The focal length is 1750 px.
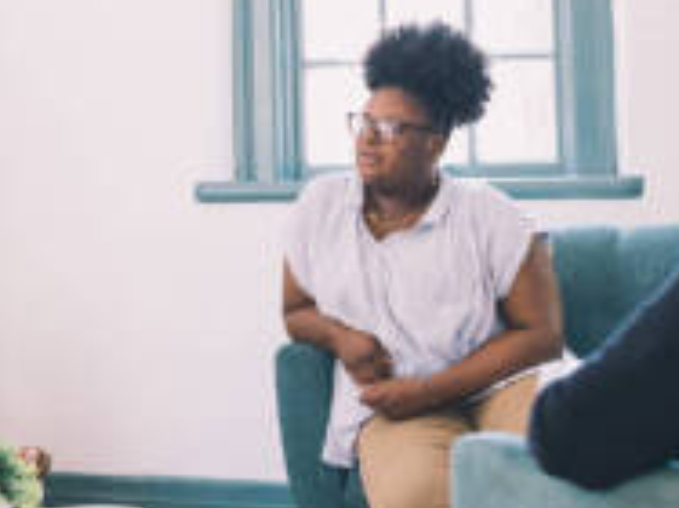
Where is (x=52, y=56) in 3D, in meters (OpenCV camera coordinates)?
(-0.81, -0.56, 4.89)

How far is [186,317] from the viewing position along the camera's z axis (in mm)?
4790

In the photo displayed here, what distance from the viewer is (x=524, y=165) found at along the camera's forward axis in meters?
4.75

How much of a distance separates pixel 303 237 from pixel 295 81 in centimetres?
140

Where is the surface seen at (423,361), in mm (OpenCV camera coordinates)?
(155, 204, 3370)

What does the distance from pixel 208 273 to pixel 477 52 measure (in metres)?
1.43

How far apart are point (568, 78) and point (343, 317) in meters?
1.49

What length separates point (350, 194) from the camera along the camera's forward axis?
3494 millimetres

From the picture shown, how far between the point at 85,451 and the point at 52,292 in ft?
1.52

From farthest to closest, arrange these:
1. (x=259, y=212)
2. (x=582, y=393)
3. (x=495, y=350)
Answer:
(x=259, y=212)
(x=495, y=350)
(x=582, y=393)

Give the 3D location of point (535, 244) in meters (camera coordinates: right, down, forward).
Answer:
(0.37, -0.02, 3.44)

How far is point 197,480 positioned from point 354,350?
5.21ft

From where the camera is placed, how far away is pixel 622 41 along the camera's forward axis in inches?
177

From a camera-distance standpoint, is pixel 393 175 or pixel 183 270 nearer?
pixel 393 175

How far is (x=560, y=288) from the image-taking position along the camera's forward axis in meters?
3.76

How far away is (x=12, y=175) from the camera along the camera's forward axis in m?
4.93

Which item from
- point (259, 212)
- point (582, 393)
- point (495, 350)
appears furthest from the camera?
point (259, 212)

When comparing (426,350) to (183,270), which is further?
(183,270)

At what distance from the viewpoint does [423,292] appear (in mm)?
3389

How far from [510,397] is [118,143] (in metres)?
1.87

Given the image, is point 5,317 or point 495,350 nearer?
point 495,350

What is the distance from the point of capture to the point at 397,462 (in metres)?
3.11

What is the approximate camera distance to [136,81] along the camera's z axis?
15.8 feet
